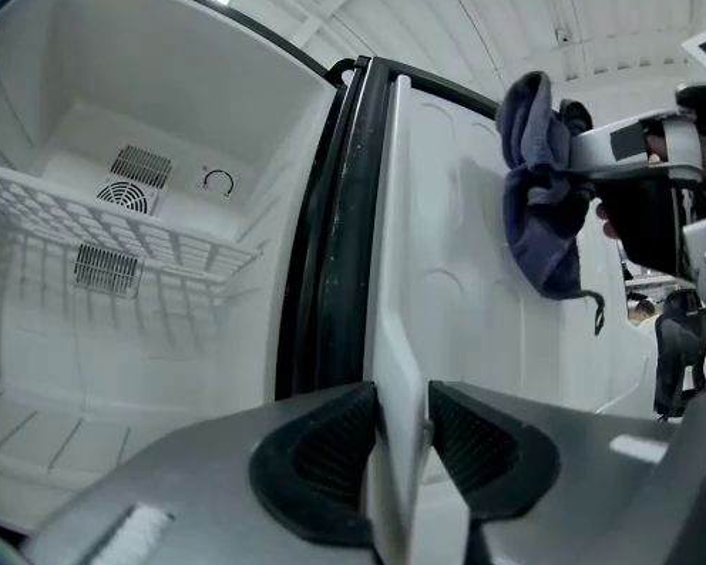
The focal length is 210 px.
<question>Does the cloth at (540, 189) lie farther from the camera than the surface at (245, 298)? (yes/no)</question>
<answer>No.</answer>
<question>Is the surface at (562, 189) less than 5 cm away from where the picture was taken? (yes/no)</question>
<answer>No.</answer>
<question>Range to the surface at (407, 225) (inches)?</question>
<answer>I'd say 5.6 in.</answer>
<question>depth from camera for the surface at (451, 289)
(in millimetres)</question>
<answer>It's 139 mm away.</answer>
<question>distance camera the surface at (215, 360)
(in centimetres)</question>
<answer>27.8 cm, roughly.</answer>
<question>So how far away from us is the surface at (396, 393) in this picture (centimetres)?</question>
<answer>9.5 cm from the camera.</answer>
